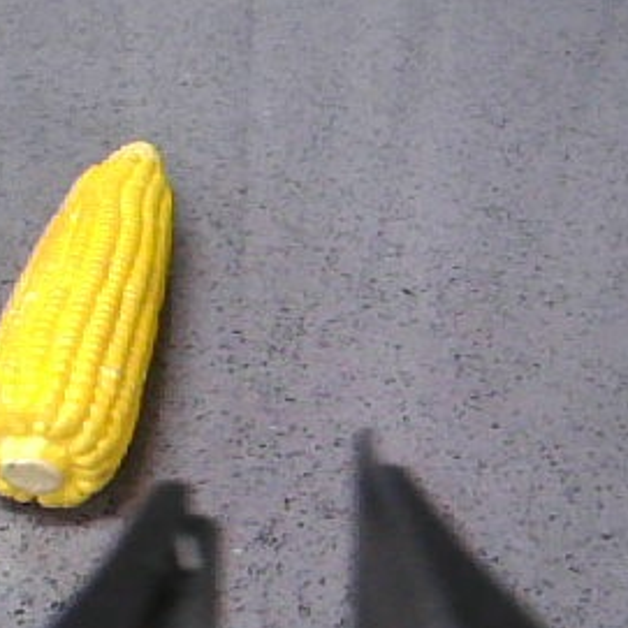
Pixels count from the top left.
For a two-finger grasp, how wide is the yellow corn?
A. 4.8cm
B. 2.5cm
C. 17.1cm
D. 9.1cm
A
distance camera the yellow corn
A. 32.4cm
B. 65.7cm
A
